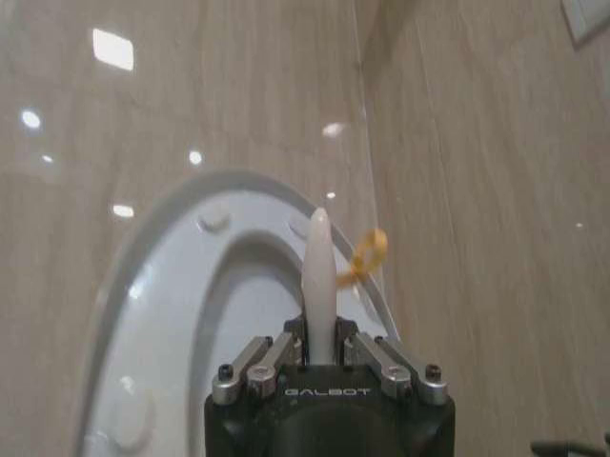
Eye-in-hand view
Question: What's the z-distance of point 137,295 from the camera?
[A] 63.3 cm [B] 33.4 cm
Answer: [B]

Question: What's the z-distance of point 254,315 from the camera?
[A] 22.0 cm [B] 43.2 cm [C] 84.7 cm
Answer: [B]

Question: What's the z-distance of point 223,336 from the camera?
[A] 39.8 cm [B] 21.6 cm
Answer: [A]

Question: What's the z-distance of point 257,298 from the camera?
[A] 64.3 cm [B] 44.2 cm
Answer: [B]

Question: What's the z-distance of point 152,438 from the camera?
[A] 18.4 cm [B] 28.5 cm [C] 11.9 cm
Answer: [B]

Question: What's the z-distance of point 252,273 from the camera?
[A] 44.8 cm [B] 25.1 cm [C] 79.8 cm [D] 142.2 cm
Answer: [A]

